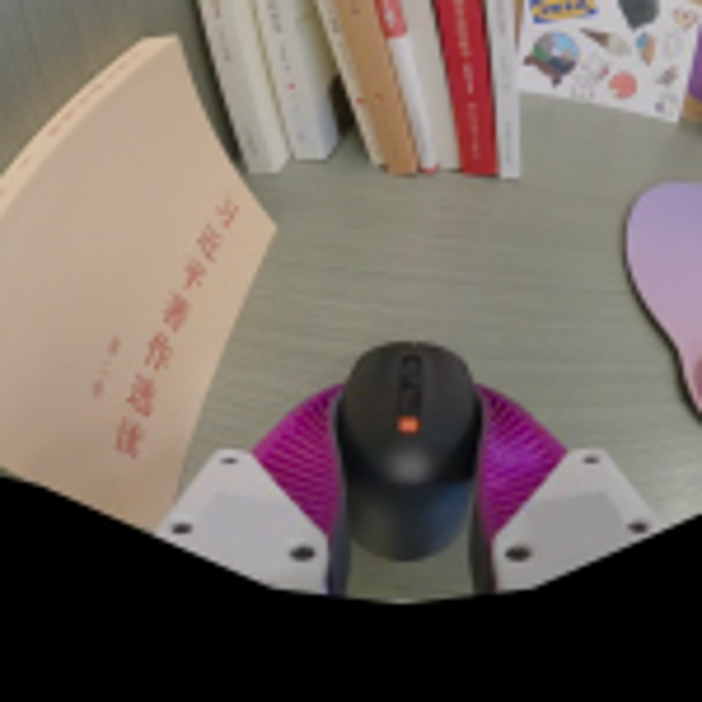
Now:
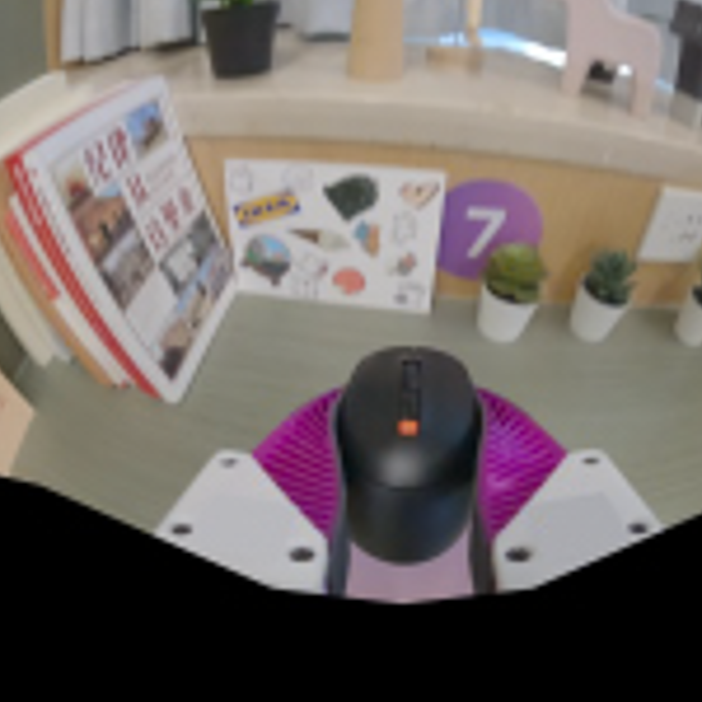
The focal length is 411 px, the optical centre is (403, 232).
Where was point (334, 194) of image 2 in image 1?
[626, 4]
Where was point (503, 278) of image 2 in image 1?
out of view
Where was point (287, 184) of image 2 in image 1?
out of view
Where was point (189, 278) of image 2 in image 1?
hidden
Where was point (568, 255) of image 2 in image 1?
out of view
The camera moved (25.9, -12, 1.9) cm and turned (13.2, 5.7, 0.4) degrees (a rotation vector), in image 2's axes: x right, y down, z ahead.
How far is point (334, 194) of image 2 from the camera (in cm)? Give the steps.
In image 1: (626, 4)
Lens distortion: too large to triangulate
Depth by eye ≈ 37.8 cm
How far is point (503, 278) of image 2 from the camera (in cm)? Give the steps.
In image 1: out of view, so can't triangulate
Depth by eye ≈ 37.5 cm
